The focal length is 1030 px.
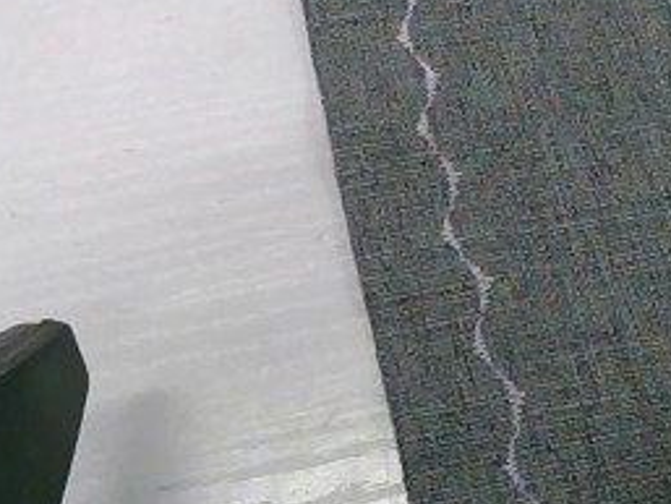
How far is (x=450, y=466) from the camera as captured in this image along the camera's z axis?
0.17m

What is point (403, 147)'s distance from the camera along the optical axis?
0.20 meters

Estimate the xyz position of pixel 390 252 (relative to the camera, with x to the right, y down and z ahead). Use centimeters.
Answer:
(1.0, 0.0, 18.8)

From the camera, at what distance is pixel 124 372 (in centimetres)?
18.5

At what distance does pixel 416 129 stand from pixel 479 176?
0.01 m

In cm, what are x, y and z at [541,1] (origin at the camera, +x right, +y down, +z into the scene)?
(4.2, -5.1, 20.5)

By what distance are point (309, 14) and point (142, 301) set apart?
0.07 meters

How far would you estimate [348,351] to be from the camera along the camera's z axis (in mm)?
183

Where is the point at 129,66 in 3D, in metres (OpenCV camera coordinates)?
(-0.041, -0.037, 0.206)

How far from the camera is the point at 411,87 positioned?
0.20 m

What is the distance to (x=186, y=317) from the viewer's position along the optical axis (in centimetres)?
18.7

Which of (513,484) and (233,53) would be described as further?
(233,53)

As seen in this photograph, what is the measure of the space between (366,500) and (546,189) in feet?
0.22

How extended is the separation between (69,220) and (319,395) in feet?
0.19

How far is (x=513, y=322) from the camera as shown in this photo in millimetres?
182

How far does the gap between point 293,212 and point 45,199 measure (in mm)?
47

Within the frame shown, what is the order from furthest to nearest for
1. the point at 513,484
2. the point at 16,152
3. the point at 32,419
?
1. the point at 16,152
2. the point at 513,484
3. the point at 32,419

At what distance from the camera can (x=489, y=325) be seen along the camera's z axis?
183 mm

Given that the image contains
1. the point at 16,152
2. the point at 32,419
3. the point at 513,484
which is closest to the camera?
the point at 32,419

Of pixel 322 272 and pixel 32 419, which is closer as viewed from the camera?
pixel 32 419

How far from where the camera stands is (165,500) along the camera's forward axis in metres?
0.18
